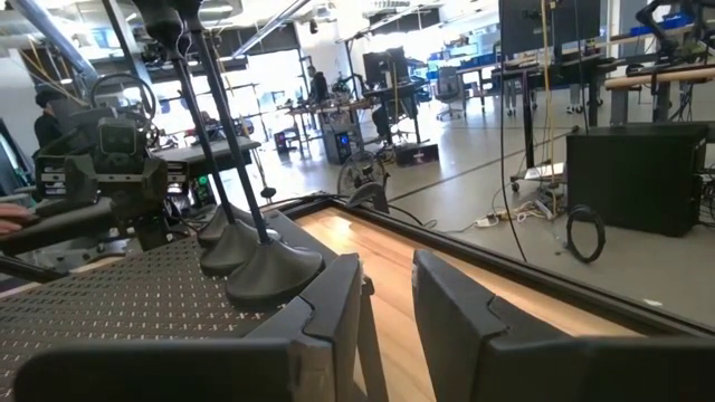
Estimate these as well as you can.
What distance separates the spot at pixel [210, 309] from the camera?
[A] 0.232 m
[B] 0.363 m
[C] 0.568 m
A
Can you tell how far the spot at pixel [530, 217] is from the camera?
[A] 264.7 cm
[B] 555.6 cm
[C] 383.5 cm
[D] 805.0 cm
A
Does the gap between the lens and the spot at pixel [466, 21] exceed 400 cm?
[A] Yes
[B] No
A
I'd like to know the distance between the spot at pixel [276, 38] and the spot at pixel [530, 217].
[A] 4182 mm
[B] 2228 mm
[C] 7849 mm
A
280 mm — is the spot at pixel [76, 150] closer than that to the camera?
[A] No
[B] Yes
A
